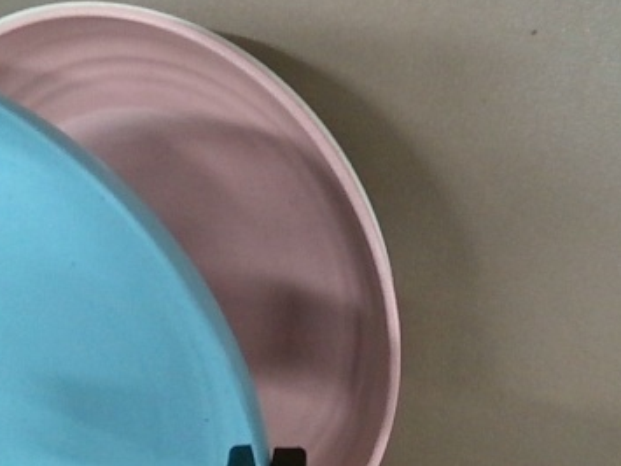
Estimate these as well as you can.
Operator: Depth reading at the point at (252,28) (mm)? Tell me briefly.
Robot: That's 209 mm.
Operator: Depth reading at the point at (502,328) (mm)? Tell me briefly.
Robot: That's 211 mm.
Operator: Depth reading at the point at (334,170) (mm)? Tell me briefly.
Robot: That's 178 mm.
